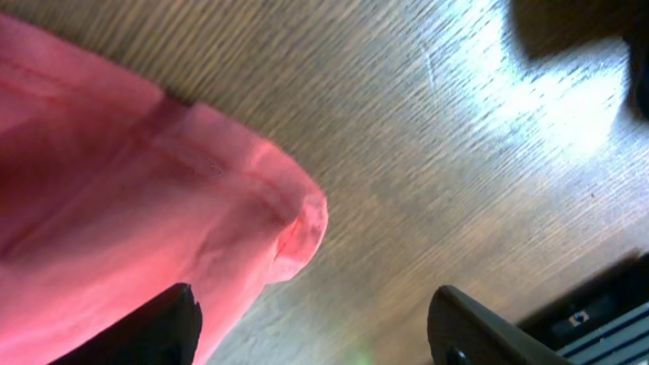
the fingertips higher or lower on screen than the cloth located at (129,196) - lower
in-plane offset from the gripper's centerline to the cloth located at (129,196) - 6.9cm to the left and 1.6cm up
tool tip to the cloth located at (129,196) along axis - 5.1cm
